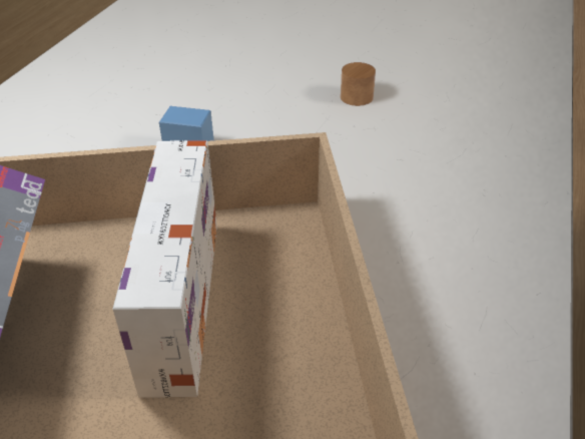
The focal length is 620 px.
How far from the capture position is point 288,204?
22.72 inches

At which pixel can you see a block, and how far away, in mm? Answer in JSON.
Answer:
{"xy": [186, 124], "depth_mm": 611}

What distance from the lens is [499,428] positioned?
411 mm

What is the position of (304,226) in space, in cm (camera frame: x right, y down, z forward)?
(1.0, 0.6, 55.5)

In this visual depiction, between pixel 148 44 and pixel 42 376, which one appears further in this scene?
pixel 148 44

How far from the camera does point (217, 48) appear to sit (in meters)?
0.824

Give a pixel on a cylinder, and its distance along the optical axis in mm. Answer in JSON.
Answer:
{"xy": [358, 83], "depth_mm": 694}

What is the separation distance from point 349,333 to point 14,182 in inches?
10.69

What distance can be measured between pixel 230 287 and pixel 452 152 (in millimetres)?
285

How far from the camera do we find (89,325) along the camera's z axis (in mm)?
472

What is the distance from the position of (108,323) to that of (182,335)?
0.388 ft

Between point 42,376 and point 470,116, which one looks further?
point 470,116

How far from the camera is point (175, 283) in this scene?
37.8 cm

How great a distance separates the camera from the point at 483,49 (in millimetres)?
817

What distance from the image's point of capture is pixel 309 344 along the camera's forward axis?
1.503 feet

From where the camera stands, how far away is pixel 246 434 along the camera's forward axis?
404mm

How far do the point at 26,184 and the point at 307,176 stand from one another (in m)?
0.233

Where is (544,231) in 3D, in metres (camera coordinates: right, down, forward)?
(0.222, 0.010, 0.554)

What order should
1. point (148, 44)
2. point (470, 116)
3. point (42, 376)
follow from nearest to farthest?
1. point (42, 376)
2. point (470, 116)
3. point (148, 44)
